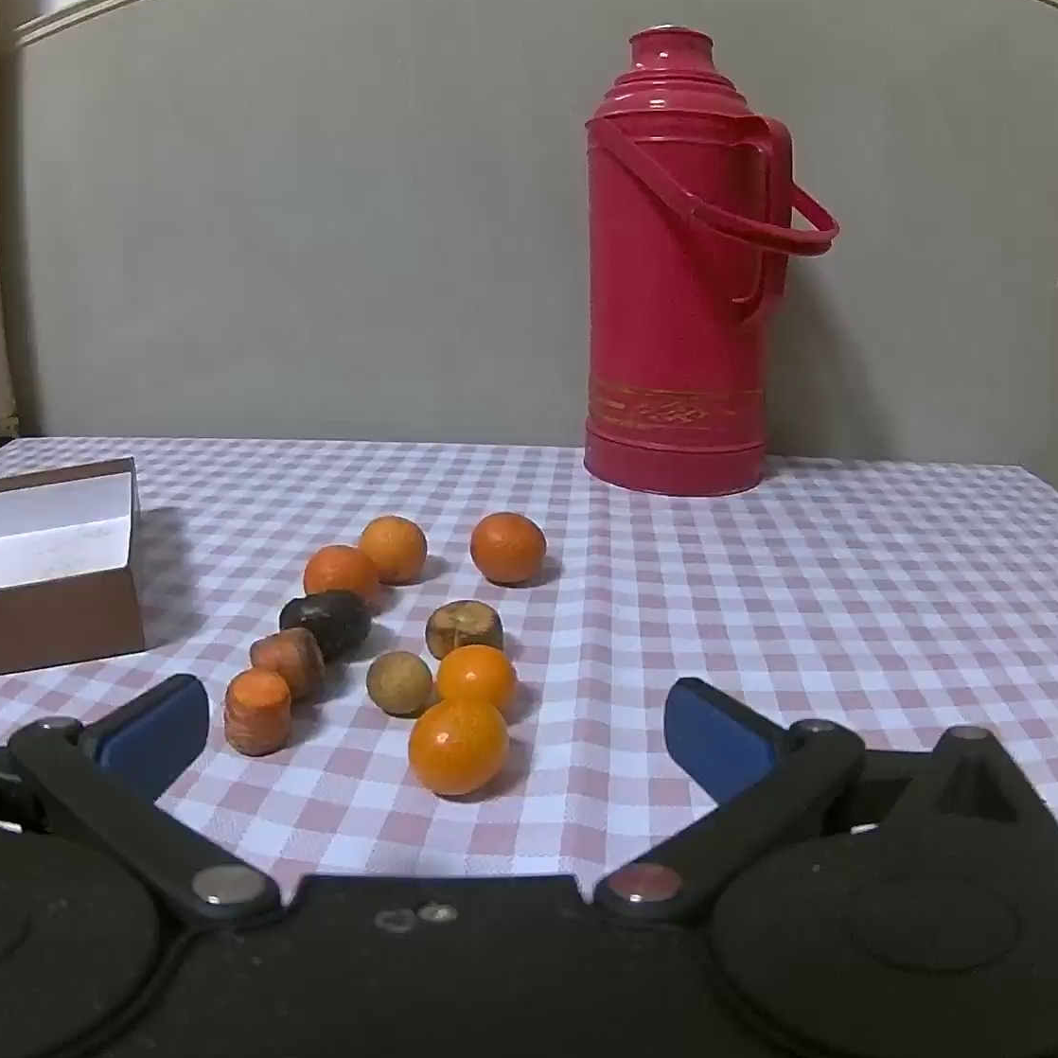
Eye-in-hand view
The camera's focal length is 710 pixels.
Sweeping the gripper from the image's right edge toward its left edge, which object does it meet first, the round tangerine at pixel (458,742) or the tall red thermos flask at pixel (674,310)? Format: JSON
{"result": "the tall red thermos flask"}

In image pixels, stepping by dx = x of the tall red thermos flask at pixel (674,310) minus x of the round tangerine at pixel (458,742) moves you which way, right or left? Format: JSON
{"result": "right"}

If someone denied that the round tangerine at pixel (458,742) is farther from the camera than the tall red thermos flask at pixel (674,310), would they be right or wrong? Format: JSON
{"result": "right"}

